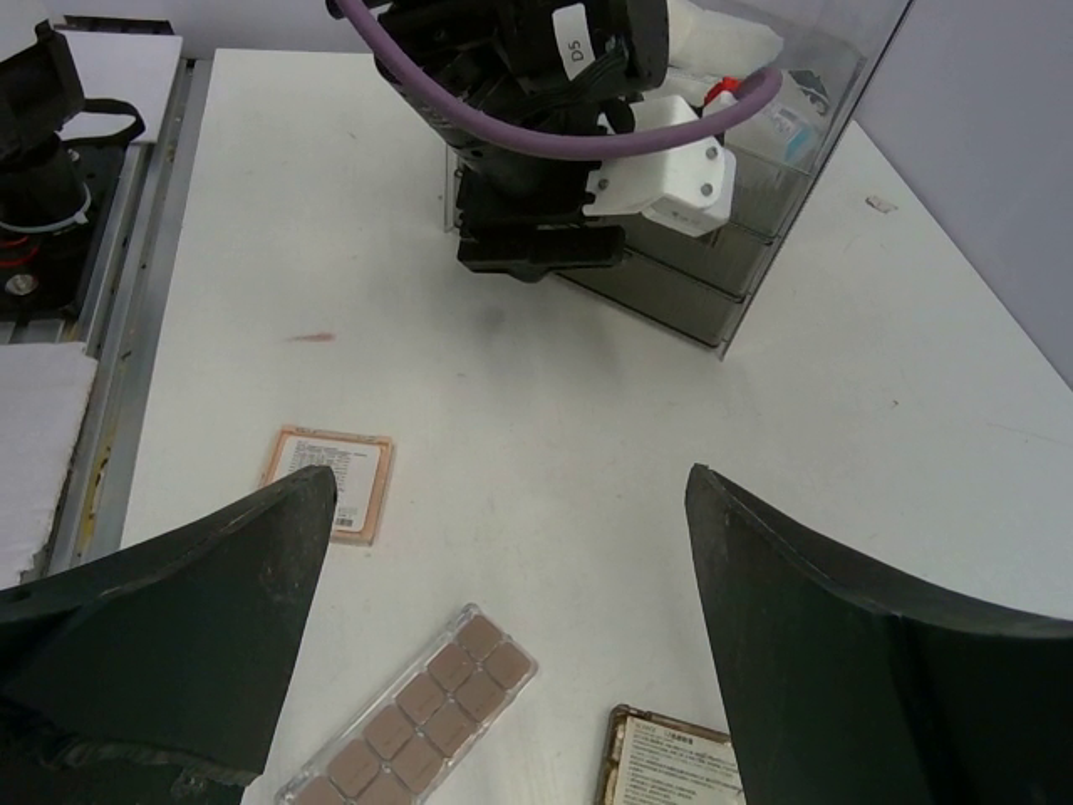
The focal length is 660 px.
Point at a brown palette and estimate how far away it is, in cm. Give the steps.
Position in the image: (404, 745)
Endpoints: (376, 701), (446, 773)
Size in pixels = √((446 − 376)² + (773 − 701)²) = 100 px
Real size ≈ 5.0 cm
Depth = focal length × real size ÷ size in pixels = 660 × 5.0 ÷ 100 = 33.0 cm
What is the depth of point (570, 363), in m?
0.483
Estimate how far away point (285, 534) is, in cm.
12.2
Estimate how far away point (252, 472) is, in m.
0.400
